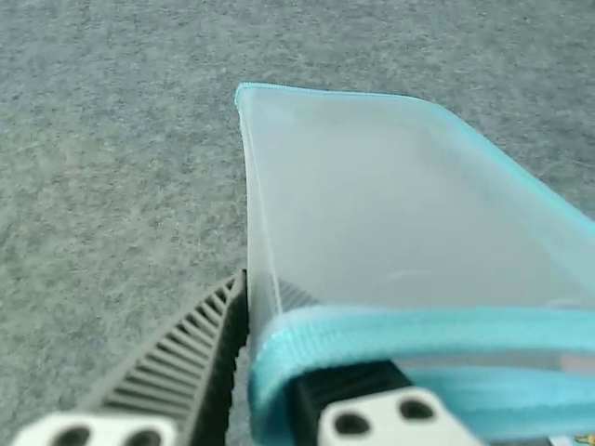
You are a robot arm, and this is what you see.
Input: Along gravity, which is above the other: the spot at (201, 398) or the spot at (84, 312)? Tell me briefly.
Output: The one that's higher is the spot at (201, 398).
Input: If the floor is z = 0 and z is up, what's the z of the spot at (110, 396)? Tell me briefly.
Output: Measured up from the floor, the spot at (110, 396) is at 106 millimetres.
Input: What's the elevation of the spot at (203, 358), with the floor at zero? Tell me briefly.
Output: Measured up from the floor, the spot at (203, 358) is at 97 millimetres.
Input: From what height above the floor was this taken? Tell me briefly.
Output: The camera is 191 millimetres above the floor.
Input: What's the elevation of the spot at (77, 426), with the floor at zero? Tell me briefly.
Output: Relative to the floor, the height of the spot at (77, 426) is 113 millimetres.
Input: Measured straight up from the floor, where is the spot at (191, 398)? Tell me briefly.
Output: The spot at (191, 398) is 104 millimetres above the floor.
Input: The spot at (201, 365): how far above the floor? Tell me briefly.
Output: Relative to the floor, the height of the spot at (201, 365) is 98 millimetres.
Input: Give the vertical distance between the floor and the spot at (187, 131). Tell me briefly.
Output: Relative to the floor, the height of the spot at (187, 131) is 0 millimetres.
